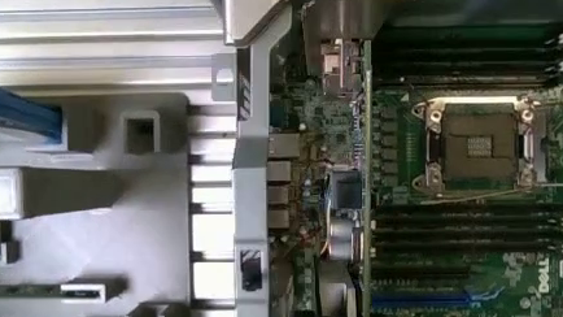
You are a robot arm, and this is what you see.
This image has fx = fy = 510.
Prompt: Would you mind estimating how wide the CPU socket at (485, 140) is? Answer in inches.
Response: 3.3 in

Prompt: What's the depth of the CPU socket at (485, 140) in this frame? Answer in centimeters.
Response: 38.7 cm

